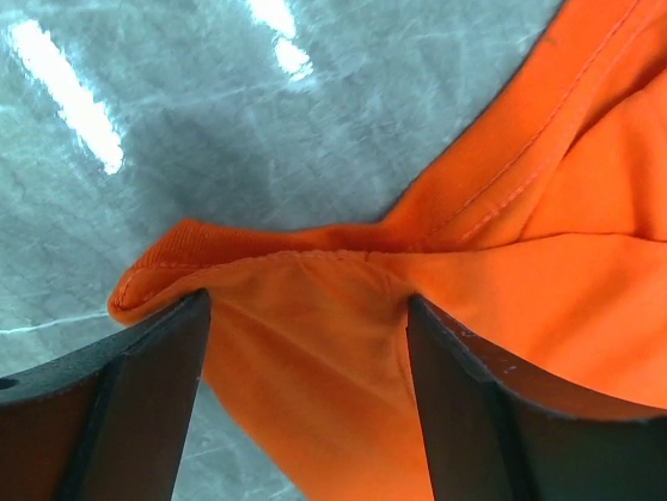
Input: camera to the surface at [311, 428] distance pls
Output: 179mm
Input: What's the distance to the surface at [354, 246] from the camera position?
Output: 159mm
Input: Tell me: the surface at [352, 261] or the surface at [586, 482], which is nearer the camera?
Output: The surface at [586, 482]
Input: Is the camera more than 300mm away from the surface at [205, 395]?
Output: No
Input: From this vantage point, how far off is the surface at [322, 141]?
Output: 150mm
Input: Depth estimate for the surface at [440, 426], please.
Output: 108mm
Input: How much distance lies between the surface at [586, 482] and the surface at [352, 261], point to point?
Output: 104mm
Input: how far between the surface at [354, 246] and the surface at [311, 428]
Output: 74mm
